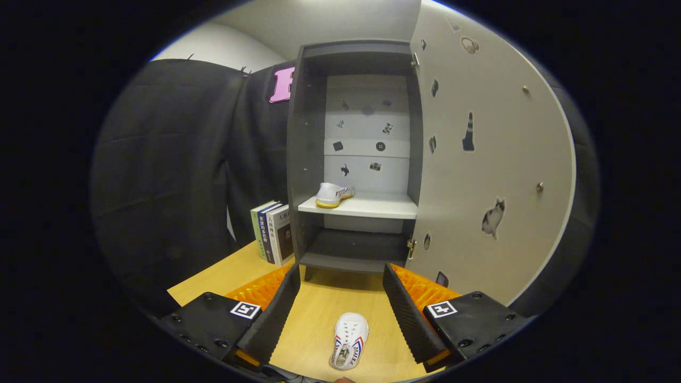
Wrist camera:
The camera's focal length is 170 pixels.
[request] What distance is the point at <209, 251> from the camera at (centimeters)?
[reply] 76.3 cm.
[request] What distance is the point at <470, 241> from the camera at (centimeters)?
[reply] 17.3 cm.
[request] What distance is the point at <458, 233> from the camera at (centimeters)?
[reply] 20.6 cm.
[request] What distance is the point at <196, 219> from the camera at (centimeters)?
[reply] 69.5 cm.
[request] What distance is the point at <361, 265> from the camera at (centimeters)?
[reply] 46.9 cm.
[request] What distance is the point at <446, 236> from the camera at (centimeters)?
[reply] 24.4 cm.
